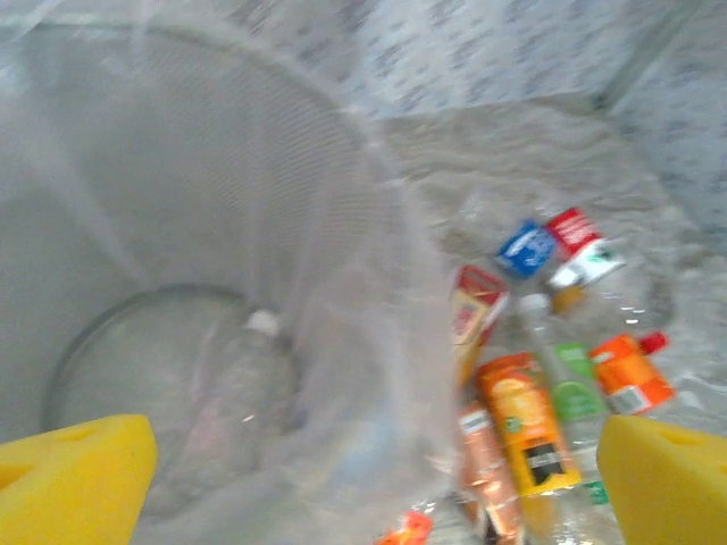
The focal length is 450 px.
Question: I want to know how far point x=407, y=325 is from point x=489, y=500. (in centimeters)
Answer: 27.8 cm.

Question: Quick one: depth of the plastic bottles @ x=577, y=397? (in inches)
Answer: 16.9 in.

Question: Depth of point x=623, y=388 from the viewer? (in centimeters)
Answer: 45.9 cm.

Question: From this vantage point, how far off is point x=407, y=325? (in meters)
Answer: 0.170 m.

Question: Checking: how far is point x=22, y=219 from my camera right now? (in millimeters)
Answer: 273 mm.

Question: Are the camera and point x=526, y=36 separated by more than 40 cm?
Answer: Yes.

